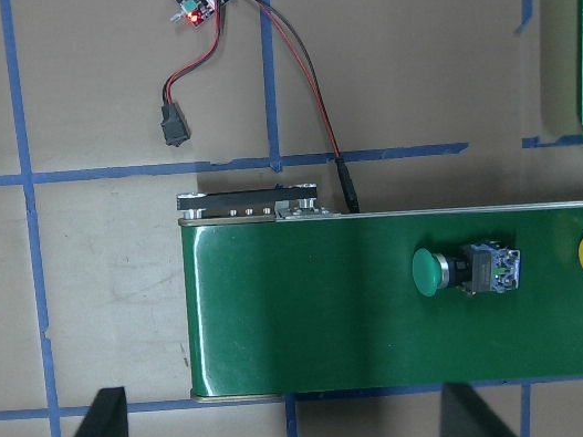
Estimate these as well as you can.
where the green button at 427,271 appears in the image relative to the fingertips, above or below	above
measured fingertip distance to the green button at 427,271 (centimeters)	28.9
